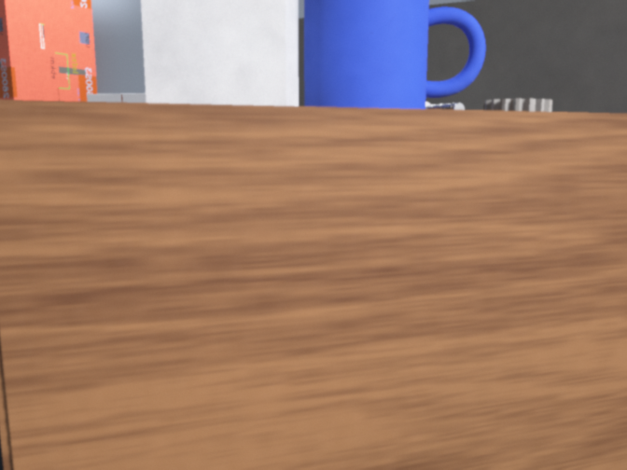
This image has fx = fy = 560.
How far do you reckon the mug at pixel (380, 53) is from the spot at (597, 323)? Use a full sentence.
=> The spot at (597, 323) lies at a distance from the mug at pixel (380, 53) of about 18.2 centimeters.
Using depth, how far is the spot at (530, 457) from the gear at pixel (519, 104)? Use a full sentence.
=> Measured in 3D, the distance from the spot at (530, 457) to the gear at pixel (519, 104) is 17.0 centimeters.
Estimate the extra distance from the camera to the mug at pixel (380, 53) compared with the spot at (515, 383). Use a full sentence.
=> Along the optical axis, the mug at pixel (380, 53) is offset behind the spot at (515, 383) by 5.7 centimeters.
Is it the gear at pixel (519, 104) or the spot at (225, 259) that's farther from the camera? Use a full sentence.
=> Between the gear at pixel (519, 104) and the spot at (225, 259), the greater distance from the camera belongs to the gear at pixel (519, 104).
Estimate how far from the lens the spot at (342, 153) is. Use a full sentence.
=> As far as I can tell, the spot at (342, 153) is 21.5 centimeters from the camera.
Tell me how far into the scene the spot at (530, 457) sits, measured from the camera. Use a full sentence.
=> From the viewpoint of this photo, the spot at (530, 457) is 26.8 centimeters away.
Tell me how far it is between the spot at (342, 153) and the spot at (489, 367). Use a full sentence.
=> As the crow flies, the spot at (342, 153) to the spot at (489, 367) is 12.0 centimeters.
